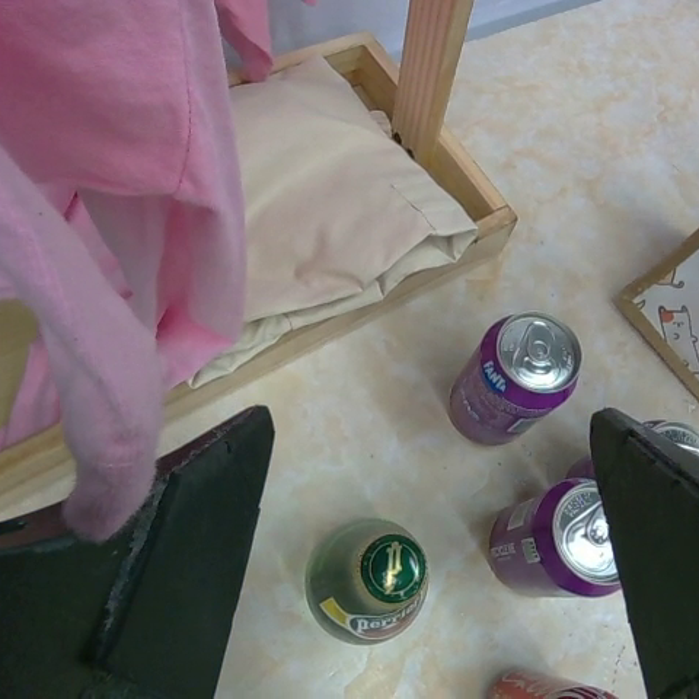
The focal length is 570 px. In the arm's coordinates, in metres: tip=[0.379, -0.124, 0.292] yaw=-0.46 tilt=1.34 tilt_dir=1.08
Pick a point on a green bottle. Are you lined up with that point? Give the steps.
Green bottle: pixel (367, 571)
Going straight down, the gripper lands at: (385, 553)
Offset right in the image: about -0.014 m
Offset up in the image: about -0.028 m
Image right, in the arm's axes = (cos(yaw), sin(yaw)) = (cos(-0.46), sin(-0.46)) = (0.896, -0.444)
Image up, in the arm's axes = (-sin(yaw), cos(yaw)) = (0.444, 0.896)
Move = offset right * image right + offset up * image up = -0.014 * (0.896, -0.444) + (-0.028) * (0.444, 0.896) = (-0.025, -0.019) m
Target = tip + move = (0.379, -0.124) + (-0.025, -0.019) = (0.354, -0.143) m
Distance to move = sqrt((-0.025)^2 + (-0.019)^2) = 0.031 m
Lined up (within 0.02 m)? 0.031 >= 0.02, so no
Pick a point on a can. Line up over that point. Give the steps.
Can: pixel (519, 374)
Going straight down, the gripper lands at: (385, 553)
Offset right in the image: about 0.071 m
Offset up in the image: about 0.089 m
Image right, in the arm's axes = (cos(yaw), sin(yaw)) = (cos(-0.46), sin(-0.46)) = (0.896, -0.444)
Image up, in the arm's axes = (-sin(yaw), cos(yaw)) = (0.444, 0.896)
Move = offset right * image right + offset up * image up = 0.071 * (0.896, -0.444) + 0.089 * (0.444, 0.896) = (0.103, 0.048) m
Target = tip + move = (0.379, -0.124) + (0.103, 0.048) = (0.482, -0.076) m
Distance to move = sqrt(0.103^2 + 0.048^2) = 0.114 m
Lined up already (within 0.02 m)? 0.114 >= 0.02, so no
